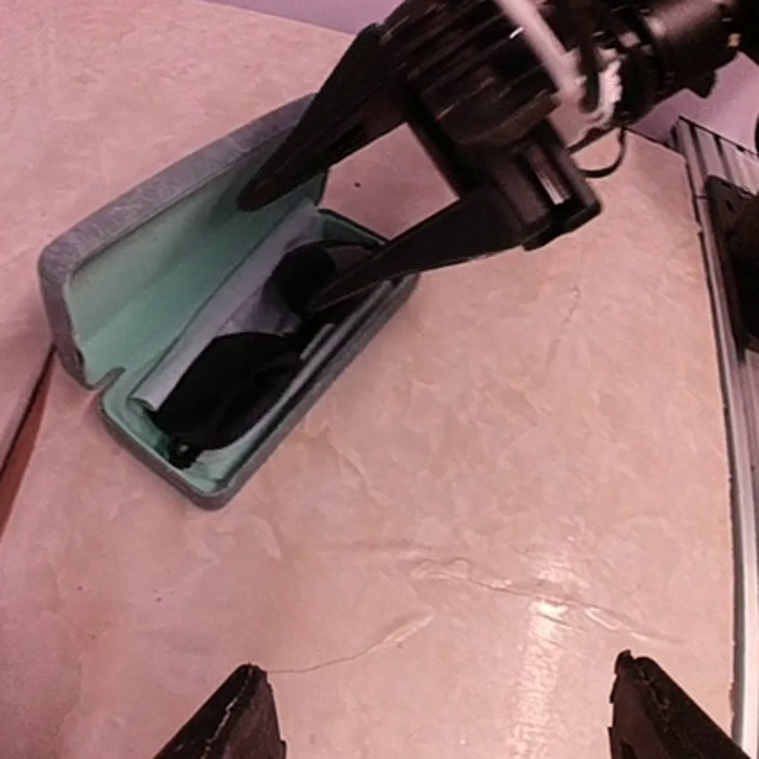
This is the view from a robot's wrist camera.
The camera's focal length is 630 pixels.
Straight-line range from the fingertips to the case near (x=168, y=259): 0.198m.
